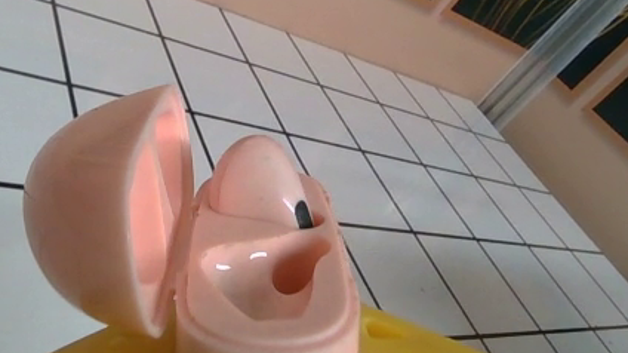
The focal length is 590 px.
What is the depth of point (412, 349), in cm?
7.2
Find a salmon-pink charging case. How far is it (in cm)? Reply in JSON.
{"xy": [243, 257], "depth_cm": 7.3}
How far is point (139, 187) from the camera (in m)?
0.069
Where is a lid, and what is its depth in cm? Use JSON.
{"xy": [108, 186], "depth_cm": 6.2}
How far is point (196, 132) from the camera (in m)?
0.445
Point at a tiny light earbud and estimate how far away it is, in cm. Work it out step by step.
Pixel: (254, 186)
Edge pixels: (215, 170), (300, 186)
Apparent size = sqrt((300 - 215)^2 + (186 - 170)^2) = 86 px
Physical size: about 1.2 cm
Depth = focal length * physical size / apparent size = 590 * 1.2 / 86 = 8.2 cm
